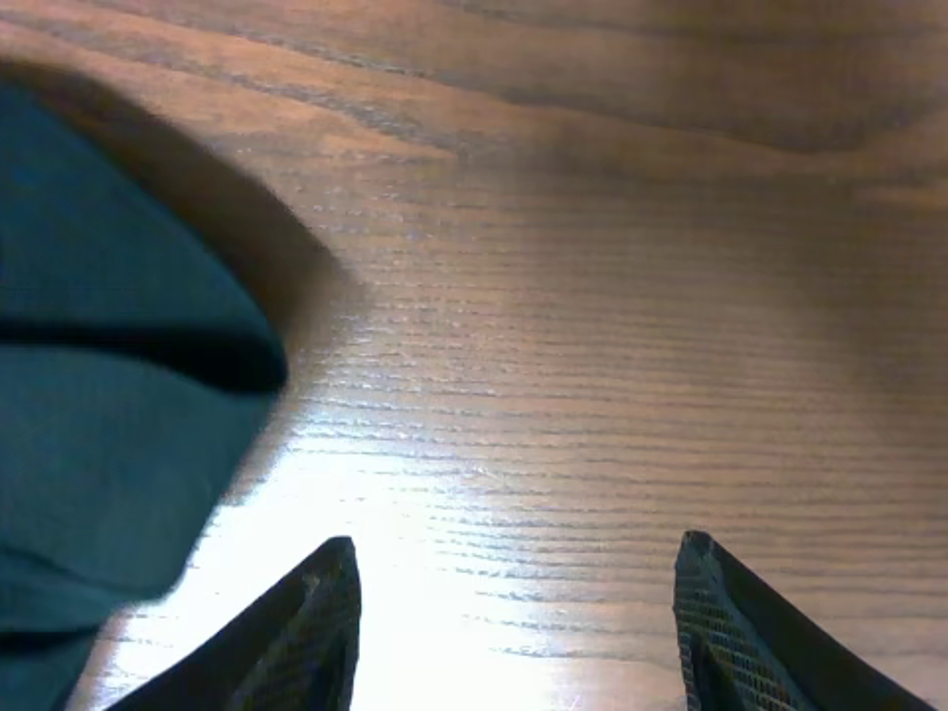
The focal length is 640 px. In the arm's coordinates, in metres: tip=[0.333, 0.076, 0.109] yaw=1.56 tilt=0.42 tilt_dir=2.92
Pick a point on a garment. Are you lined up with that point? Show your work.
Garment: at (78, 407)
Where the gripper would land: (480, 449)
Error right in the image ≈ -0.120 m
Error up in the image ≈ 0.016 m
Image right, in the arm's axes = (cos(yaw), sin(yaw)) = (cos(1.56), sin(1.56)) = (0.011, 1.000)
Image up, in the arm's axes = (-sin(yaw), cos(yaw)) = (-1.000, 0.011)
Move = error right * image right + error up * image up = -0.120 * (0.011, 1.000) + 0.016 * (-1.000, 0.011) = (-0.017, -0.120) m
New position = tip + move = (0.333, 0.076) + (-0.017, -0.120) = (0.316, -0.044) m
Distance to move = sqrt((-0.017)^2 + (-0.120)^2) = 0.121 m
Lined up (within 0.02 m)? 0.121 >= 0.02, so no
